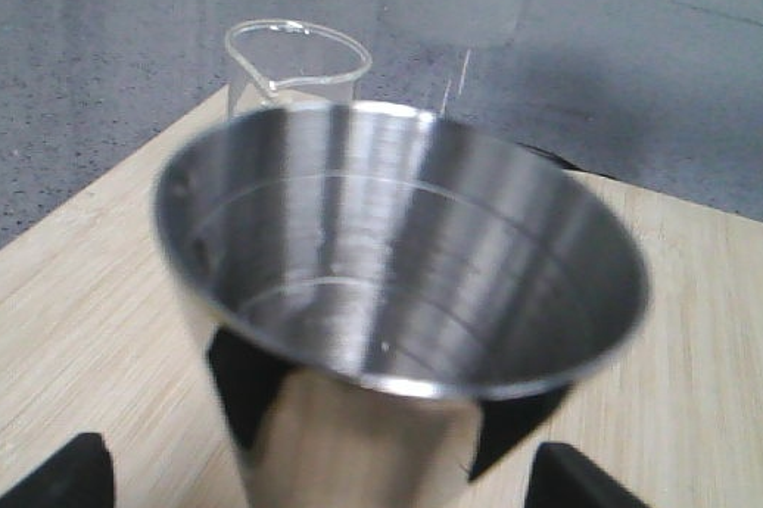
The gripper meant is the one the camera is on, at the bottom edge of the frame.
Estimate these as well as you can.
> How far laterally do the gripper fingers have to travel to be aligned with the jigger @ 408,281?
11 millimetres right
